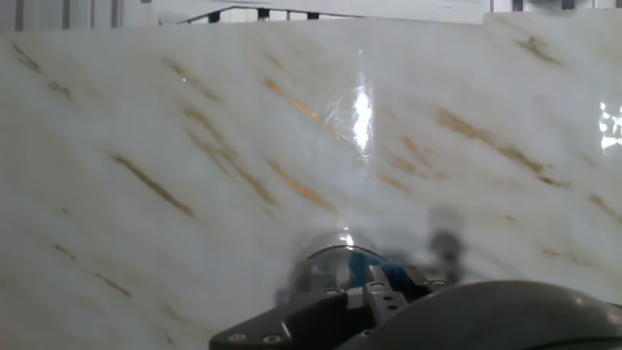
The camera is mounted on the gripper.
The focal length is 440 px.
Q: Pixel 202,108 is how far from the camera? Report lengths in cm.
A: 39.0 cm
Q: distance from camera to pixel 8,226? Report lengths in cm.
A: 38.8 cm
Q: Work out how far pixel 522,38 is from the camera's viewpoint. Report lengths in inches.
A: 15.5 in
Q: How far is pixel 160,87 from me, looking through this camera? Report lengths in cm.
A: 39.1 cm
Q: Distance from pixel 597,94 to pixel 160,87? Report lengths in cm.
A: 38.8 cm
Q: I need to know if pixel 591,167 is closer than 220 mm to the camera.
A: no
